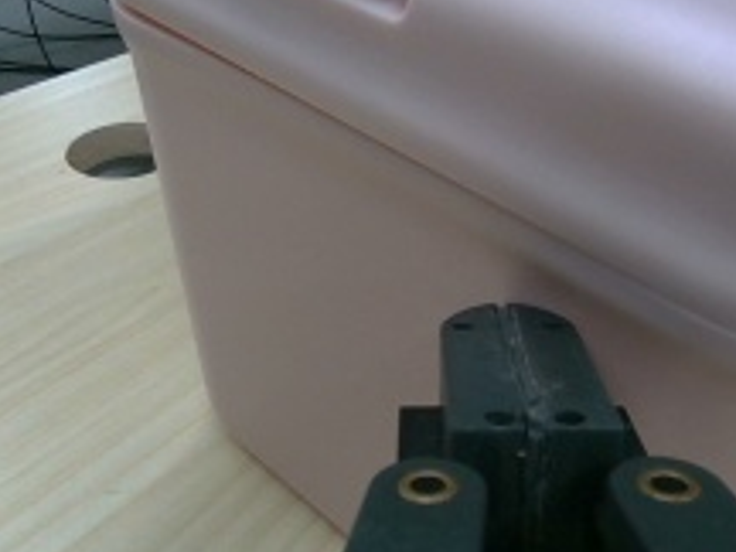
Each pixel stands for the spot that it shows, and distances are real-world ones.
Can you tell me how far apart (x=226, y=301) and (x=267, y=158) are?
5.5 centimetres

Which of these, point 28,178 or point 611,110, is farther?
point 28,178

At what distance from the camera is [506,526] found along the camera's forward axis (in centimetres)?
7.8

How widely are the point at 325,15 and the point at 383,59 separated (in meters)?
0.013

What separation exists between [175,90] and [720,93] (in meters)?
0.124

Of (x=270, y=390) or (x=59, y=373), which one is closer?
(x=270, y=390)

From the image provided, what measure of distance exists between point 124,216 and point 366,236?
0.665ft

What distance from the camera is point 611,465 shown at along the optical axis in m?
0.075

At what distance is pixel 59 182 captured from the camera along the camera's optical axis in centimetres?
33.2

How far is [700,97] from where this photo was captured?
0.245 ft

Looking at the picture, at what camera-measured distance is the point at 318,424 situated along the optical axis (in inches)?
7.45

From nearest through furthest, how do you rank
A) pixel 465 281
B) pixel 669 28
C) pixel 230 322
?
pixel 669 28, pixel 465 281, pixel 230 322

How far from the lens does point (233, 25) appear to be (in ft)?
0.420

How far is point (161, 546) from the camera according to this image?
200mm

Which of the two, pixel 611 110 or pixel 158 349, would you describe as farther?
pixel 158 349

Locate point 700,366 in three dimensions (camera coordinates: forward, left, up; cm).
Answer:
(8.5, -4.0, -1.1)

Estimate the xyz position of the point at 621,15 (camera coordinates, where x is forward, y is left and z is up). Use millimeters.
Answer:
(81, -28, 29)

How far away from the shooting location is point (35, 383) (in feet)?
0.801

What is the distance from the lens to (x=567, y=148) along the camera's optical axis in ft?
0.283

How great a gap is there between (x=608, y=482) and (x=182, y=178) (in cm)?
13.9

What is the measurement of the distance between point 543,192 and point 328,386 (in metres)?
0.101

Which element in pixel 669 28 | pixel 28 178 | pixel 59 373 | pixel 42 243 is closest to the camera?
pixel 669 28

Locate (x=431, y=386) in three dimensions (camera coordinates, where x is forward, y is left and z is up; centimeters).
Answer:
(14.7, -1.3, -2.2)
